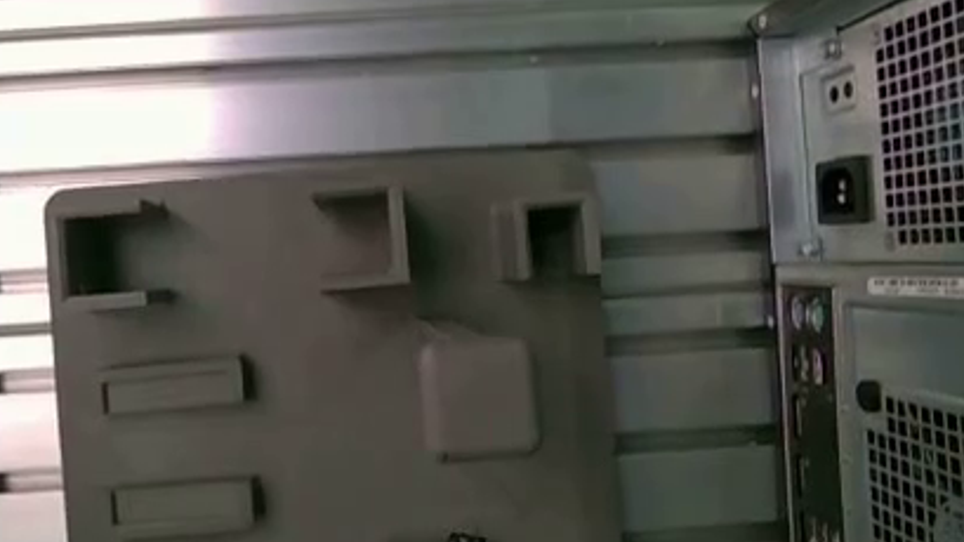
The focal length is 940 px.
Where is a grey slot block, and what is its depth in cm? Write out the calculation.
Position in the image: (210, 382)
Edges: (105, 392), (244, 380)
Size in pixels = √((244 − 105)² + (392 − 380)²) = 140 px
Physical size ≈ 5.4 cm
Distance from the camera = focal length × physical size / size in pixels = 940 × 5.4 / 140 = 36.3 cm
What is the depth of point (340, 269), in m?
0.370
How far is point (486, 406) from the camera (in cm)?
23.1
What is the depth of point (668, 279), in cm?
38.0
